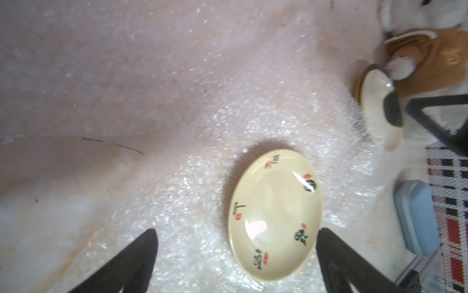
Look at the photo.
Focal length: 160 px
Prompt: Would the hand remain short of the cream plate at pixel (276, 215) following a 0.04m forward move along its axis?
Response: Yes

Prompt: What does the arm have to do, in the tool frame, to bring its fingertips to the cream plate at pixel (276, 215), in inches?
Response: The TCP reaches the cream plate at pixel (276, 215) after a tool-frame translation of 2.1in right, 3.7in down and 3.8in forward.

